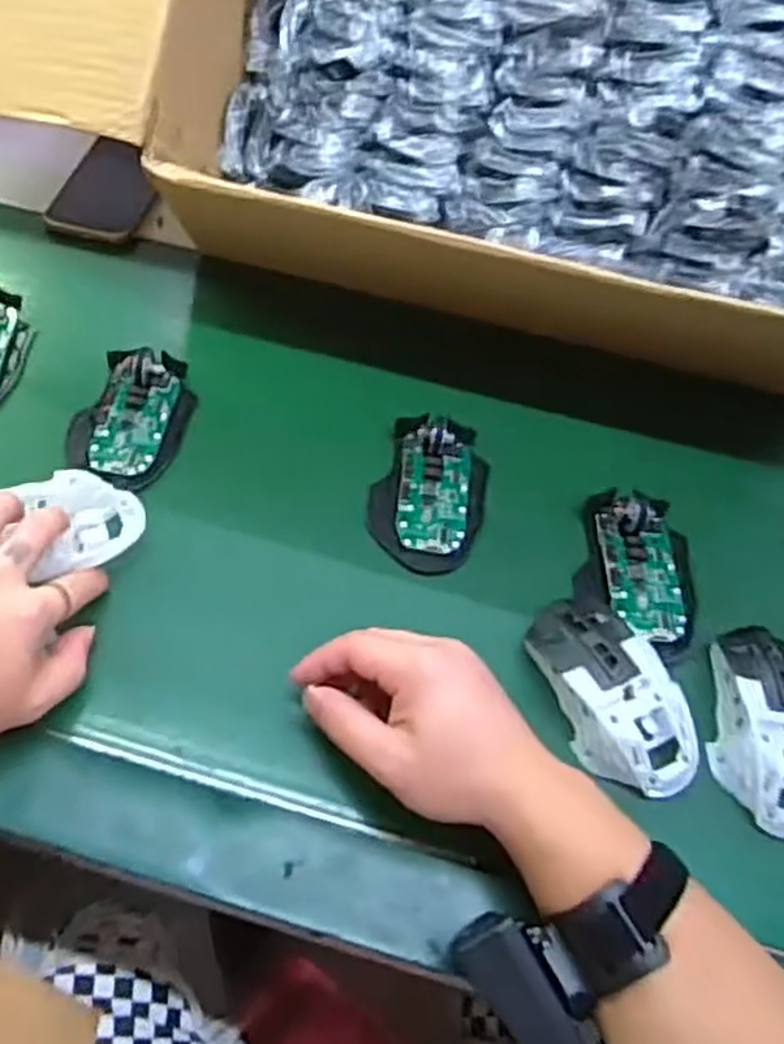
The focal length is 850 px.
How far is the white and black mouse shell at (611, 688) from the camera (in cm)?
48.7
